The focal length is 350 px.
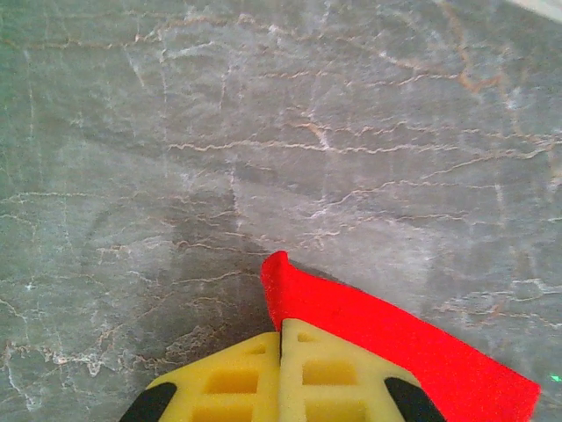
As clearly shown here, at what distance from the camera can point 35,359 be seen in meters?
0.136

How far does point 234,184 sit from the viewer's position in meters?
0.153

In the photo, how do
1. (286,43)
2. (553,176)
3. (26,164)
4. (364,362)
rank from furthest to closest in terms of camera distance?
(553,176) → (286,43) → (26,164) → (364,362)

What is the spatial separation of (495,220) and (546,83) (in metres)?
0.082

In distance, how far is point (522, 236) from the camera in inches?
7.26

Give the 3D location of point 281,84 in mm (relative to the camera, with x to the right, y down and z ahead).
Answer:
(2, -58, 157)

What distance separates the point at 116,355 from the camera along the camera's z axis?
5.59 inches

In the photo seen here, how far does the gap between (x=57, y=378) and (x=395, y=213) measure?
164mm

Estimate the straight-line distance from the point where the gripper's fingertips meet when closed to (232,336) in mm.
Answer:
65

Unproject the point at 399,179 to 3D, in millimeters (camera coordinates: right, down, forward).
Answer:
(61, -16, 169)

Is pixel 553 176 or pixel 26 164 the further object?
pixel 553 176

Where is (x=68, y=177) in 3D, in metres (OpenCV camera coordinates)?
(-0.084, -0.014, 0.139)

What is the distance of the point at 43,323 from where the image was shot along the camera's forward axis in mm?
136

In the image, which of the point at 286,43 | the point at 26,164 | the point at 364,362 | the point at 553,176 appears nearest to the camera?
the point at 364,362

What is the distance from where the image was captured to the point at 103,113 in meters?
0.141

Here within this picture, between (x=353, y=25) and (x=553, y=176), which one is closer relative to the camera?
(x=353, y=25)

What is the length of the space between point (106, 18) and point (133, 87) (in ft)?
0.099

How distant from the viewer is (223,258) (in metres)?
0.151

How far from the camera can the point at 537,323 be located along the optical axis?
18.6 centimetres

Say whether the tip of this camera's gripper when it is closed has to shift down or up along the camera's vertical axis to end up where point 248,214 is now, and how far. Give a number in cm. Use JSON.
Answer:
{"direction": "up", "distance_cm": 3.3}

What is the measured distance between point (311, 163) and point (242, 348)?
0.101 metres

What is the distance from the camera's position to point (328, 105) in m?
0.162

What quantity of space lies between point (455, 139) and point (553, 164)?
0.064 m

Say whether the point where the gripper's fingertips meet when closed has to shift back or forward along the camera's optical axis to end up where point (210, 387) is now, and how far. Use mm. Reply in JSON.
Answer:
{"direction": "back", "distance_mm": 24}

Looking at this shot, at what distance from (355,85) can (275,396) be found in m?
0.145

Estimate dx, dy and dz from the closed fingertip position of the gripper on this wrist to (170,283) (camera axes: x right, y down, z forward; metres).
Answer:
(-0.046, -0.004, 0.053)

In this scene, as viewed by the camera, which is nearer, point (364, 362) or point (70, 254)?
point (364, 362)
